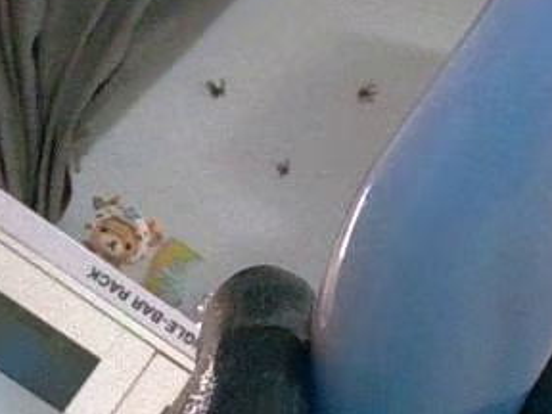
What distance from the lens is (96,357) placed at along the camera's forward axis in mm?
1081

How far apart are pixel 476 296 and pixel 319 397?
18mm

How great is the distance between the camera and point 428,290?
0.06 meters

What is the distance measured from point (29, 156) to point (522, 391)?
1286 mm

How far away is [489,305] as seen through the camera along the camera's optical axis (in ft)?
0.21

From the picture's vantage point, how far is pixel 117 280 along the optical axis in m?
1.10

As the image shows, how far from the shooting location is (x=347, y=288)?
0.07 metres

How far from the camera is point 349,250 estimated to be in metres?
0.07

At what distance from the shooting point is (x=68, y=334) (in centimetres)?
108.1

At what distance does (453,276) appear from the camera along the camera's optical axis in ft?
0.20

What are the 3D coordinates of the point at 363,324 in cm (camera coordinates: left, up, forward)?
(-0.8, -1.0, 6.7)

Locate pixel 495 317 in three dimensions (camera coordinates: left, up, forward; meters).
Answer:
(-0.018, -0.009, 0.063)

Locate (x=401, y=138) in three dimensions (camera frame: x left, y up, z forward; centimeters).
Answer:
(-1.1, 0.6, 6.7)

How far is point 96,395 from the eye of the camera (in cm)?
107.4
